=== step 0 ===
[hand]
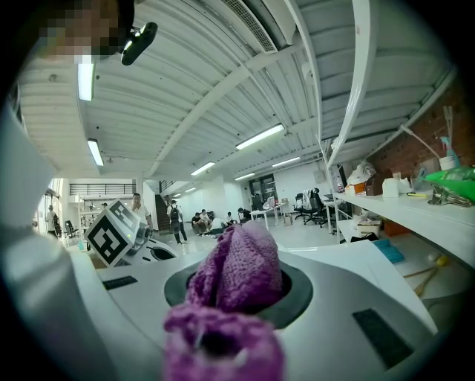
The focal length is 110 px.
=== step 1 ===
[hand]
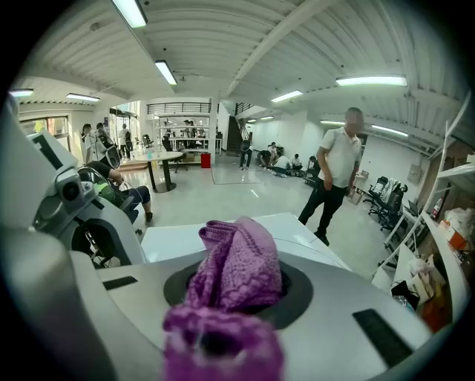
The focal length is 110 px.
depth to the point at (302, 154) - 4.6 metres
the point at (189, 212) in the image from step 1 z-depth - 1.8 metres
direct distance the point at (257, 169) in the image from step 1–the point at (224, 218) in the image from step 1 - 3.2 metres
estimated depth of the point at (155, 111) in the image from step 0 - 1.4 metres
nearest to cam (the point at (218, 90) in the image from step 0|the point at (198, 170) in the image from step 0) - The point at (218, 90) in the image from step 0
